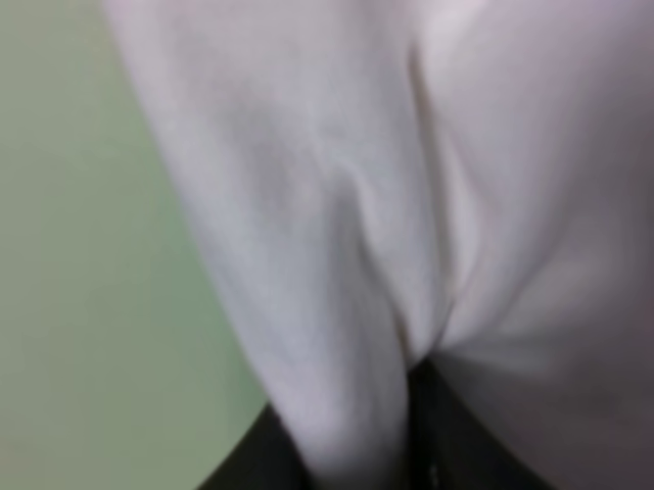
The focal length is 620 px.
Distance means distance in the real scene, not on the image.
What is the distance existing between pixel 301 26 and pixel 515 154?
0.05 meters

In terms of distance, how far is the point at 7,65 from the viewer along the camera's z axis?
150mm

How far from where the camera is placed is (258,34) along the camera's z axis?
0.12 m

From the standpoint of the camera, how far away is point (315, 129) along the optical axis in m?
0.12

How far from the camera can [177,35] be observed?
0.12 m

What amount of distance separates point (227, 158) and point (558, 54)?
64 mm

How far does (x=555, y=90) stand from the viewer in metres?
0.12

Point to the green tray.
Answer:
[81,256]

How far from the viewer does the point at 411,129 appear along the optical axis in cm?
11.6

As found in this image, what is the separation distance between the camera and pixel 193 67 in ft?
0.38

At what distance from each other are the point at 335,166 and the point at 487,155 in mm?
29

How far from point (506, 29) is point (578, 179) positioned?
31mm

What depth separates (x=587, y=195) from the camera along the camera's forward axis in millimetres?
120

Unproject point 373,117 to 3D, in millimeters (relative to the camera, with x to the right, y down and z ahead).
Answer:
(8, -24, 115)

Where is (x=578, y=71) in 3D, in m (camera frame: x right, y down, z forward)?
(0.046, -0.033, 0.116)
